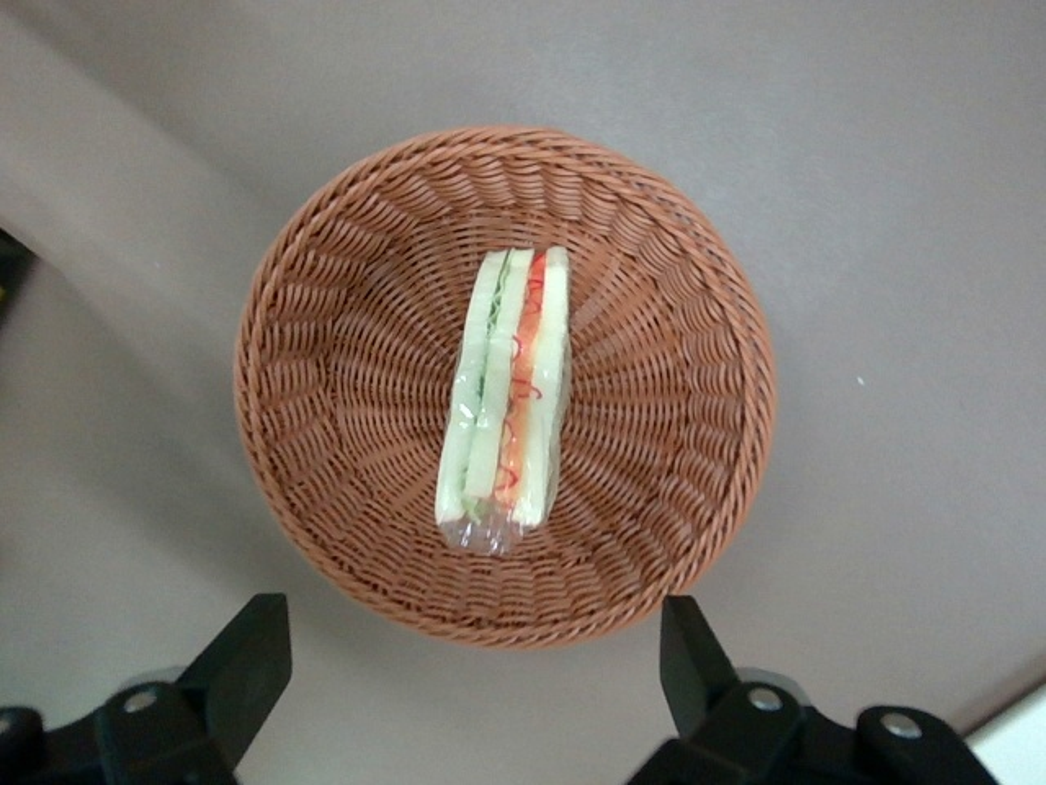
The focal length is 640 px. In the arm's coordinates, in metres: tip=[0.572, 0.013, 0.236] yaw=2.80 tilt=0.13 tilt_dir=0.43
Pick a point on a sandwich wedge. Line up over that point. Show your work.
Sandwich wedge: at (509, 394)
Going straight down, the gripper lands at: (525, 446)
Gap right in the picture ≈ -0.009 m
Gap up in the picture ≈ 0.019 m
Picture right, in the arm's axes = (cos(yaw), sin(yaw)) = (cos(2.80), sin(2.80)) = (-0.942, 0.335)
Picture up, in the arm's axes = (-sin(yaw), cos(yaw)) = (-0.335, -0.942)
Move = gap right × picture right + gap up × picture up = -0.009 × (-0.942, 0.335) + 0.019 × (-0.335, -0.942) = (0.002, -0.021) m
Target = tip + move = (0.572, 0.013) + (0.002, -0.021) = (0.574, -0.008) m
Length of the move = √(0.002² + (-0.021)²) = 0.021 m
Lined up already (within 0.02 m)? 0.021 ≥ 0.02, so no
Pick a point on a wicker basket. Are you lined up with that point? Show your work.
Wicker basket: at (329, 394)
Going straight down, the gripper lands at: (525, 446)
Gap right in the picture ≈ -0.131 m
Gap up in the picture ≈ -0.004 m
Picture right, in the arm's axes = (cos(yaw), sin(yaw)) = (cos(2.80), sin(2.80)) = (-0.942, 0.335)
Picture up, in the arm's axes = (-sin(yaw), cos(yaw)) = (-0.335, -0.942)
Move = gap right × picture right + gap up × picture up = -0.131 × (-0.942, 0.335) + (-0.004) × (-0.335, -0.942) = (0.125, -0.040) m
Target = tip + move = (0.572, 0.013) + (0.125, -0.040) = (0.697, -0.027) m
Length of the move = √(0.125² + (-0.040)²) = 0.131 m
Lined up (within 0.02 m)? 0.131 ≥ 0.02, so no
